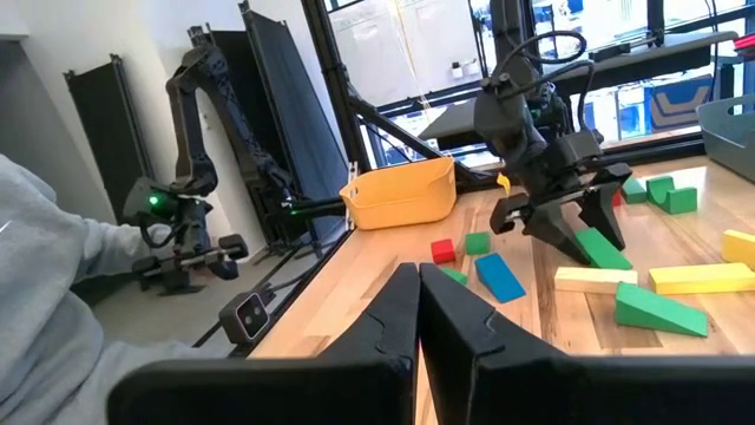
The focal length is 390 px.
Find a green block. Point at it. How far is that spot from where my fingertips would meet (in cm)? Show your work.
Where the fingertips would meet: at (422, 279), depth ~ 10.9 cm
Green block: at (649, 311), depth ~ 31.3 cm
Ahead = object depth - fingertip depth = 31.3 - 10.9 = 20.4 cm
Right of the fingertips ~ 20.6 cm
Down from the fingertips ~ 6.1 cm
Total distance = sqrt(ahead**2 + right**2 + down**2) = sqrt(20.4**2 + 20.6**2 + 6.1**2) = 29.6 cm
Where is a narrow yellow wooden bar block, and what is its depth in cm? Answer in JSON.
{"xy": [578, 279], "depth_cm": 38.4}
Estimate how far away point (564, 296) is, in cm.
38.5
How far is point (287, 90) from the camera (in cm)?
249.0
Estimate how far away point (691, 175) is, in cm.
56.7
